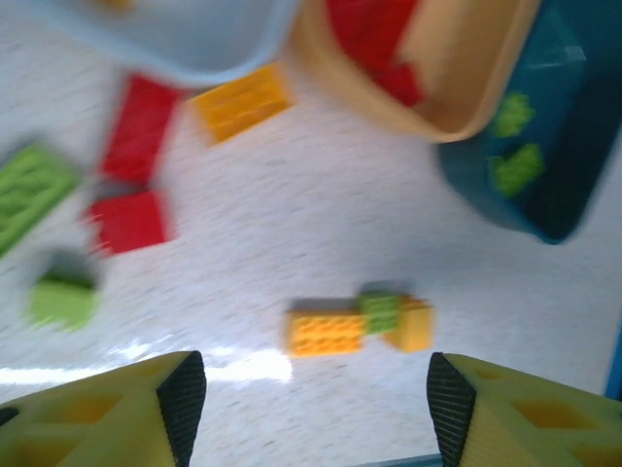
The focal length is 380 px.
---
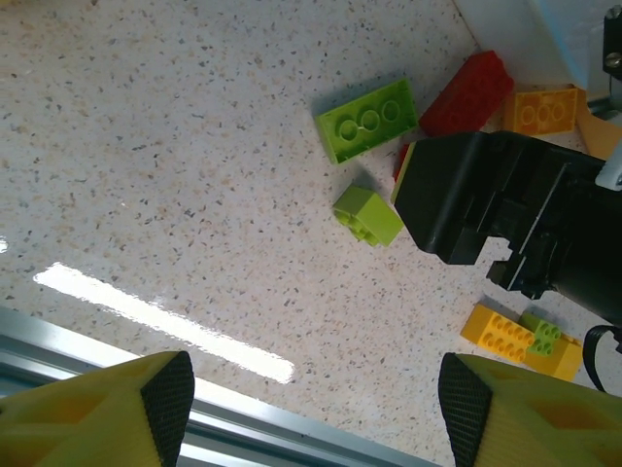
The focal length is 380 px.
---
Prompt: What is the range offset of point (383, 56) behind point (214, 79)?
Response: 1.4 in

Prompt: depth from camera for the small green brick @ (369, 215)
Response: 8.8 in

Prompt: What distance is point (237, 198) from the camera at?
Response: 8.7 in

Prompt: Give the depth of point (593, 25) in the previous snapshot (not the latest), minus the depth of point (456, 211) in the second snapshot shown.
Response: 8.5 in

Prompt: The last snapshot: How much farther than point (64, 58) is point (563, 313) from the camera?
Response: 8.0 in

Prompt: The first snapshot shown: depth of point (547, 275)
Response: 17.9 in

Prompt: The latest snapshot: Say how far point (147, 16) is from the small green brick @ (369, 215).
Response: 6.1 in

